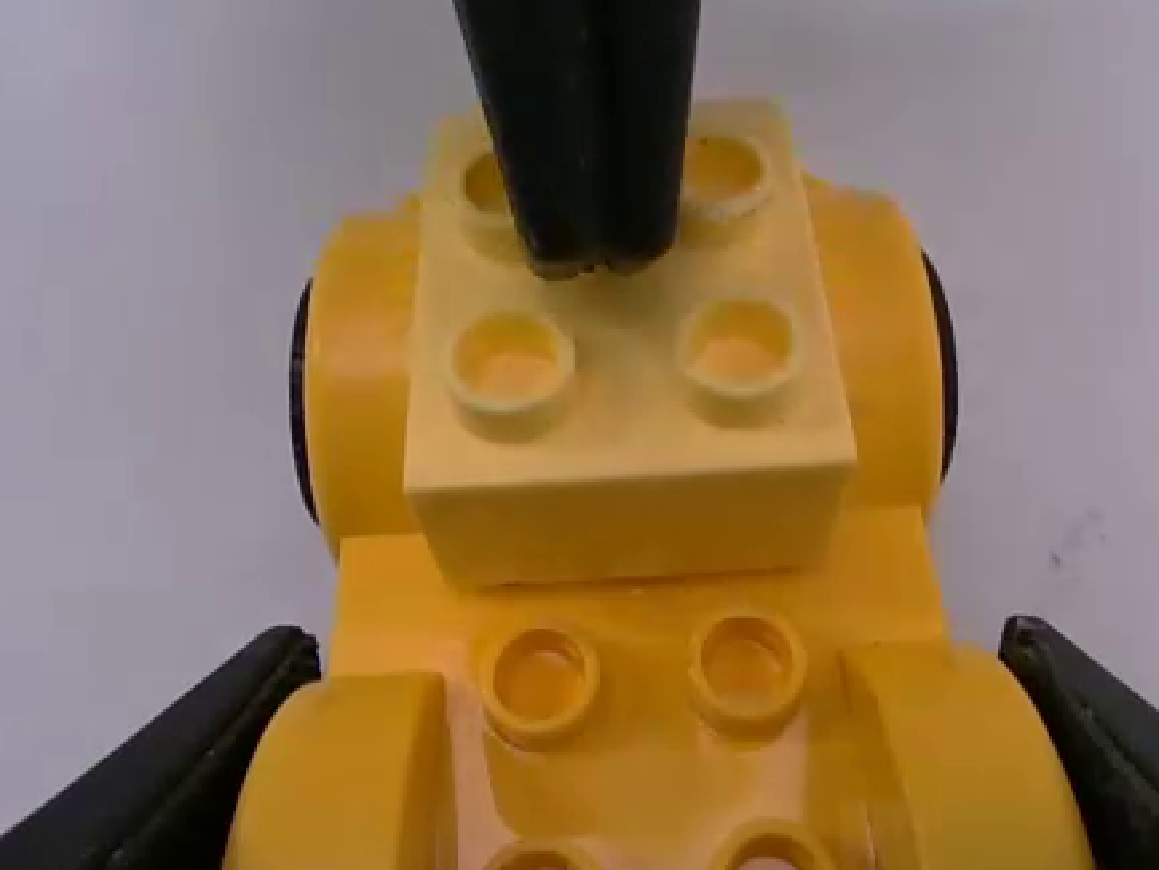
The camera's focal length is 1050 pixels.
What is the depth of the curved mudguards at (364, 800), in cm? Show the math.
True span ~ 1.4 cm
Edges: (239, 800), (448, 800)
Apparent span = 448 - 239 = 209 px
Depth = focal length * true span / apparent span = 1050 * 1.4 / 209 = 7.0 cm
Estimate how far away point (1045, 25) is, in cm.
16.4
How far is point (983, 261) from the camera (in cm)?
13.6
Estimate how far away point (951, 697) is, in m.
0.072
